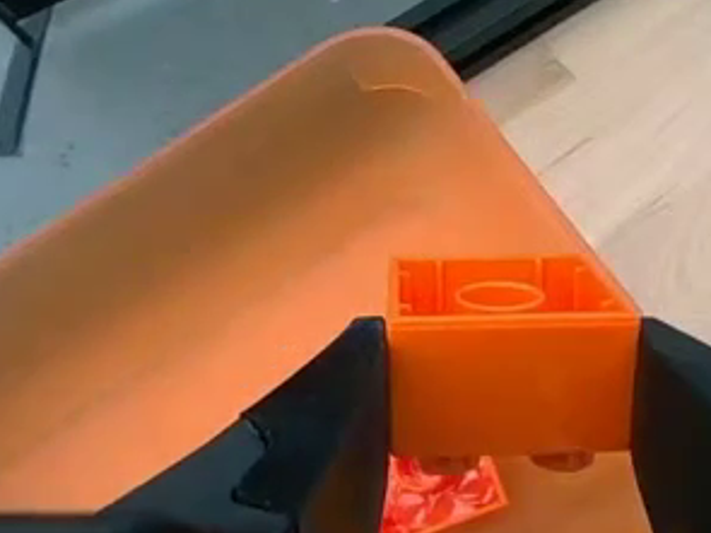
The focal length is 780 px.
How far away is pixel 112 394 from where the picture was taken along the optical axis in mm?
232

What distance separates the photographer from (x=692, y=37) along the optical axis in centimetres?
22.1

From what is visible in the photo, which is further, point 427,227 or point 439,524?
point 427,227

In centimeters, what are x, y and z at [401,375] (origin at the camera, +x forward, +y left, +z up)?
(10.0, -0.6, -1.4)

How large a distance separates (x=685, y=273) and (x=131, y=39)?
1337mm

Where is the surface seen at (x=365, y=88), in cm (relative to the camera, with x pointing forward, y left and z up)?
(18.4, -0.3, 4.2)

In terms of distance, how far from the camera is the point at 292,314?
0.742 ft

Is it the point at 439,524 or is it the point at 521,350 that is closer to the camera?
the point at 521,350

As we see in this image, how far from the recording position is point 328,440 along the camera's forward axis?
0.239ft

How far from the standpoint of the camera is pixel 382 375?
9.3 centimetres

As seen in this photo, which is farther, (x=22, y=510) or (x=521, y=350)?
(x=22, y=510)

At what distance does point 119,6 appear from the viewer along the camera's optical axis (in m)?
1.416

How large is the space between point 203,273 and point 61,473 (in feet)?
0.228

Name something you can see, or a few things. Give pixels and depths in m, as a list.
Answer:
- reddish block (435, 498): 0.185 m
- orange tray (133, 346): 0.228 m
- small orange block (512, 334): 0.099 m

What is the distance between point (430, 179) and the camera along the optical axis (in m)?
0.223

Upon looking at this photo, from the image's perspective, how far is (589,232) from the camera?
0.692 ft

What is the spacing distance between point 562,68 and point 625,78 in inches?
0.74
